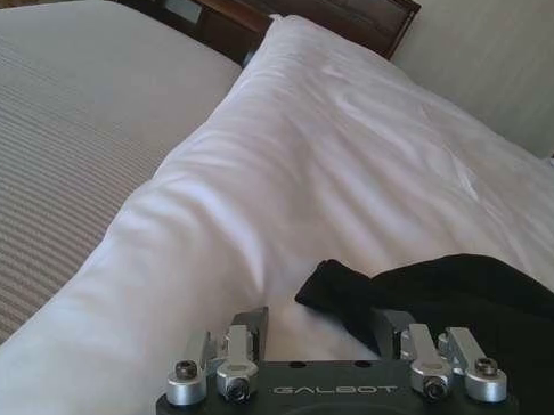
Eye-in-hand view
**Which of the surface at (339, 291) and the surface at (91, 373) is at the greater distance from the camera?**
The surface at (339, 291).

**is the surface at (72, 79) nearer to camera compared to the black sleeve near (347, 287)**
No.

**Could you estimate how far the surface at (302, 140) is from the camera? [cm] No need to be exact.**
Around 44 cm.

